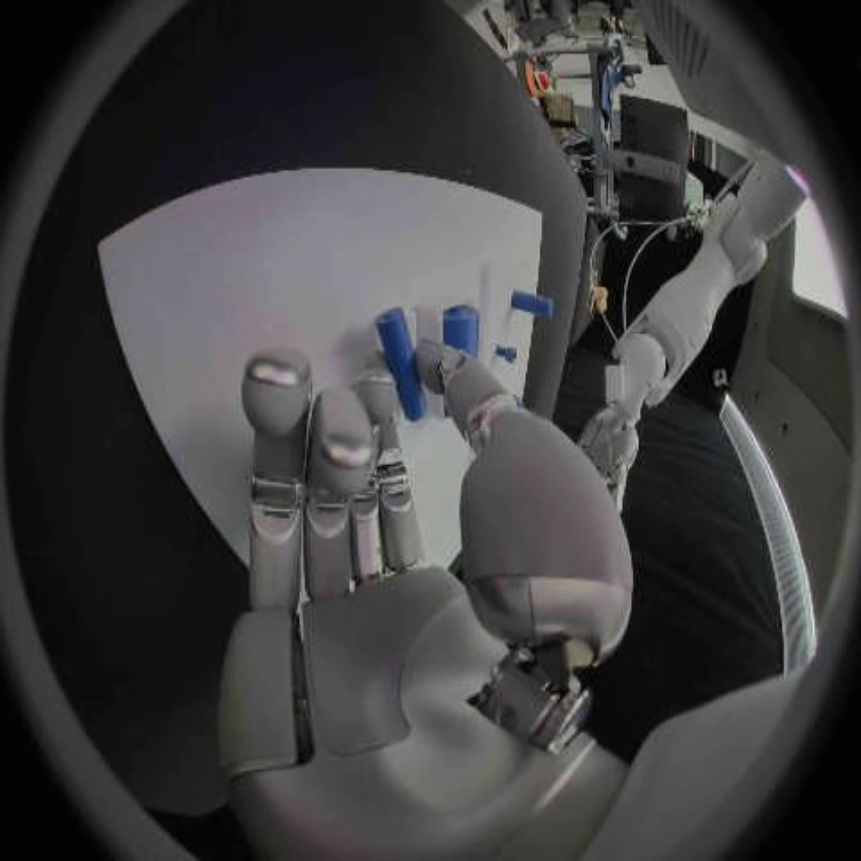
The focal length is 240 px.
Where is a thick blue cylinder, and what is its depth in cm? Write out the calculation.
Position in the image: (458, 321)
Opposite edges: (443, 330), (478, 330)
Span in the image = 478 - 443 = 35 px
Actual span ~ 2.1 cm
Depth = focal length * actual span / span in the image = 240 * 2.1 / 35 = 14.4 cm
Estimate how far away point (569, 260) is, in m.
0.40
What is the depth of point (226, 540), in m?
0.09
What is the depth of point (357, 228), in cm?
9.9
